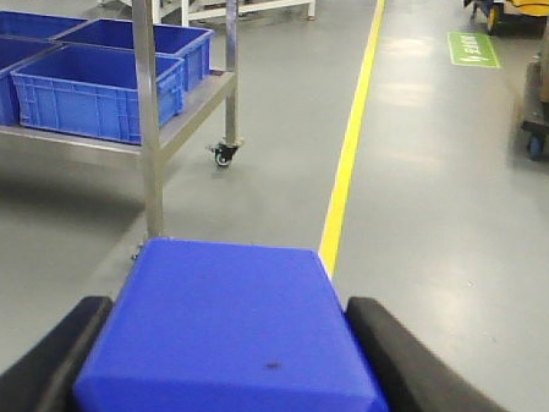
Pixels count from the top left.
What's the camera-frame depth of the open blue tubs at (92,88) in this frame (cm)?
It's 160.1 centimetres away.

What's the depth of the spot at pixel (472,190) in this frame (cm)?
It's 232.6 centimetres away.

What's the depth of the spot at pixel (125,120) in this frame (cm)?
It's 162.6 centimetres away.

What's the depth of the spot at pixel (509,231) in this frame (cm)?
It's 209.1 centimetres away.

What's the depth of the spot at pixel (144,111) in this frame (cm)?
It's 151.0 centimetres away.

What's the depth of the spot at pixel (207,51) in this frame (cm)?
It's 202.7 centimetres away.

